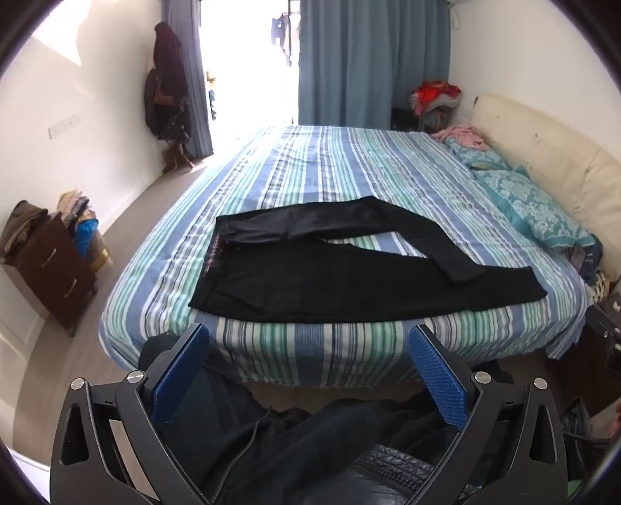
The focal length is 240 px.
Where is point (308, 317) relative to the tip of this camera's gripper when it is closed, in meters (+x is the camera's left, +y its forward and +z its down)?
(0.000, 0.302, 0.078)

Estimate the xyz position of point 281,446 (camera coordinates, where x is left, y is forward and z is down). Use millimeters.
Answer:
(28, 195, 201)

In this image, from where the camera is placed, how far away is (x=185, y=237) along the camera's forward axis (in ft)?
2.12

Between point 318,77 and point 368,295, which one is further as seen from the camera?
point 318,77

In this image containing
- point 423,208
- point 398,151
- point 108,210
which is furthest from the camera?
point 108,210

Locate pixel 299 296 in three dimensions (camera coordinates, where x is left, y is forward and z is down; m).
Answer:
(0.019, 0.470, 0.080)

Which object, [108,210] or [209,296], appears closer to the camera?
[209,296]

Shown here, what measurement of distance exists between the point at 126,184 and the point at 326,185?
206.6 cm

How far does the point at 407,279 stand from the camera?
1.667 ft

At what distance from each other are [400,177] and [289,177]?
1.641ft

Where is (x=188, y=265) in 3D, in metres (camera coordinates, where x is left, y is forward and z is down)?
(0.303, 0.555, 0.021)

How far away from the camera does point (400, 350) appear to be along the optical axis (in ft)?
1.35

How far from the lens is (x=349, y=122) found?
7.522 feet

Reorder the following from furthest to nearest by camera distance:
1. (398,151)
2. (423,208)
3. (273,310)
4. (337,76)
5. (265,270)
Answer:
1. (337,76)
2. (398,151)
3. (423,208)
4. (265,270)
5. (273,310)

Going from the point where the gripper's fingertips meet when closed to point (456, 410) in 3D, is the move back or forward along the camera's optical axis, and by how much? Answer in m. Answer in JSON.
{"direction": "back", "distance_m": 0.070}

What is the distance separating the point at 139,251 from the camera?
604 mm

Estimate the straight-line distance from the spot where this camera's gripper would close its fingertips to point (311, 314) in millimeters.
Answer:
317

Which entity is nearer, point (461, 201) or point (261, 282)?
point (261, 282)

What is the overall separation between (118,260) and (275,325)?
1505 mm

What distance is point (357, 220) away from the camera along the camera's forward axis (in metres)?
0.69

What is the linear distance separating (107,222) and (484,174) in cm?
279.1

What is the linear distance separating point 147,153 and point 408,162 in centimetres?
247.5

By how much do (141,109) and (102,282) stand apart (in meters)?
1.81

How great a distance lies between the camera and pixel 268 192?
0.84 metres

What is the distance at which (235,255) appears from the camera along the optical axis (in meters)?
0.57

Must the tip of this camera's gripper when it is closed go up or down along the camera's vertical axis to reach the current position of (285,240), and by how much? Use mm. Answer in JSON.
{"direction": "up", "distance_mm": 75}

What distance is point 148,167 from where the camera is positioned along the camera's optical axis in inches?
80.25
